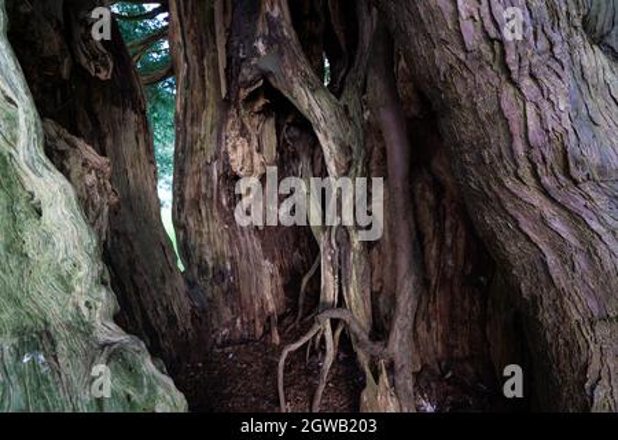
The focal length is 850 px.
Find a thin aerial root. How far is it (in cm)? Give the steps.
Location: (283, 362)
Edge pixels: (280, 409), (315, 323)
Span in the image = √((315 − 280)² + (409 − 323)²) = 93 px
Physical span ≈ 30.0 cm
Distance from the camera = focal length × physical span ÷ span in the image = 850 × 30.0 ÷ 93 = 274.2 cm
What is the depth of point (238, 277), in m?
3.026
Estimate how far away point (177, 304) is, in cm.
294.5
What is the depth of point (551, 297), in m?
2.321
